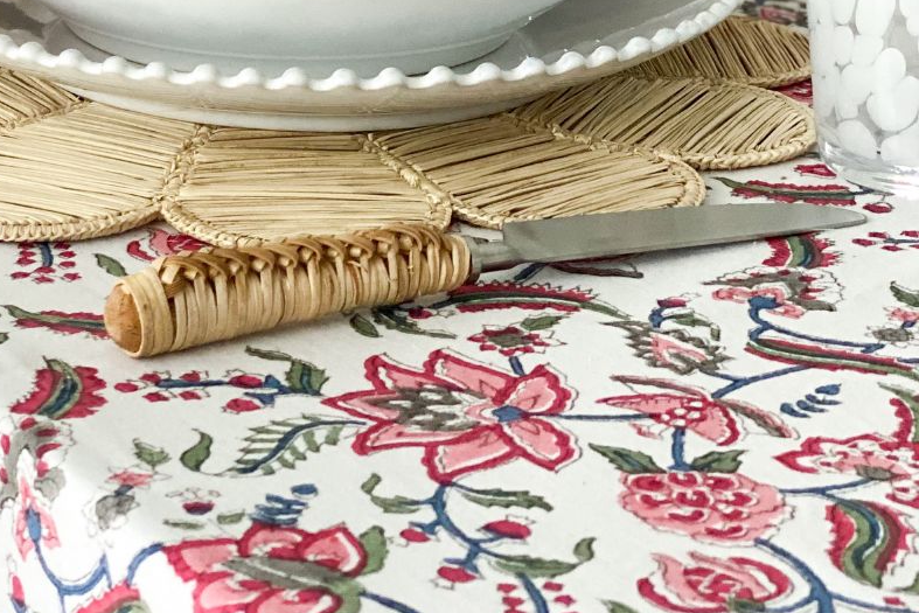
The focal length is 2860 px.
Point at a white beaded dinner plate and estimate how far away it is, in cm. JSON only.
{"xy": [294, 98], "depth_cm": 84.9}
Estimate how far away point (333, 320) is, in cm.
79.2
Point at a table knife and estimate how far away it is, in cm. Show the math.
Pixel: (408, 266)
Opposite edges: (105, 317), (862, 216)
Apparent size = sqrt((862 - 105)**2 + (317 - 216)**2) = 764 px
True size ~ 20.9 cm
Distance from the camera = focal length * true size / apparent size = 2860 * 20.9 / 764 = 78.2 cm
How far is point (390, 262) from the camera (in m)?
0.79
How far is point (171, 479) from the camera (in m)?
0.72
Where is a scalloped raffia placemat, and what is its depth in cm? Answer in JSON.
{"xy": [206, 168], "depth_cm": 86.5}
